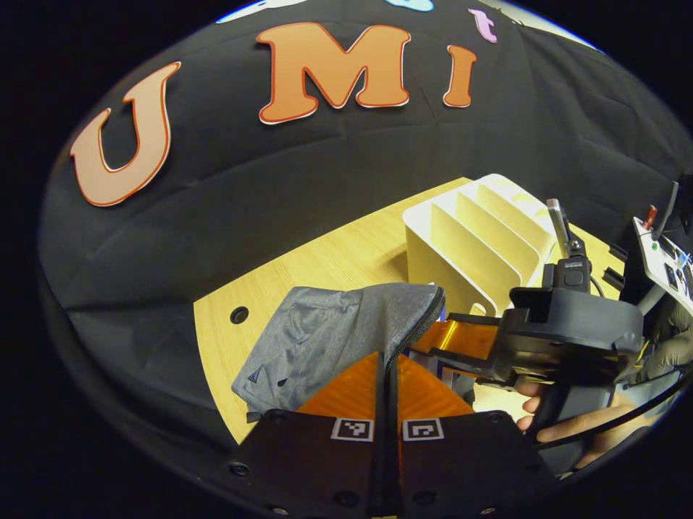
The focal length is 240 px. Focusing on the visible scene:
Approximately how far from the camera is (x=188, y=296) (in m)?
0.54

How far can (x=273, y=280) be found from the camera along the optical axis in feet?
1.94

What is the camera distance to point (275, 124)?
1.230 ft

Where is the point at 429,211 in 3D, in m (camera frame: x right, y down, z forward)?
(0.165, -0.112, 0.437)

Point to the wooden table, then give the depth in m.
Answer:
(323, 267), 0.597 m

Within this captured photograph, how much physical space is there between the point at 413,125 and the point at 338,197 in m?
0.33

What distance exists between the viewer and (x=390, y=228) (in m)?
0.68

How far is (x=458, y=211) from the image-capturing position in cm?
48.3

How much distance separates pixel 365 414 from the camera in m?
0.07

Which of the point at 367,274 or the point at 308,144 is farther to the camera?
the point at 367,274

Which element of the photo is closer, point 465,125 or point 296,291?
point 296,291

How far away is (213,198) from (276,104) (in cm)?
24.9

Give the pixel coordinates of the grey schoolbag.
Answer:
(323, 338)

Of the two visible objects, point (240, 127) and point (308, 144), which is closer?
point (240, 127)

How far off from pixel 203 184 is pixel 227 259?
0.783 feet

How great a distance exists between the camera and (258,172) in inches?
17.32

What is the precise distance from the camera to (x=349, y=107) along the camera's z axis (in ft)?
1.37

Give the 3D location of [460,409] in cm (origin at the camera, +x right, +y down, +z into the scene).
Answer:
(4.5, 7.2, 6.9)

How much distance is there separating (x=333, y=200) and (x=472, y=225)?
1.204 feet
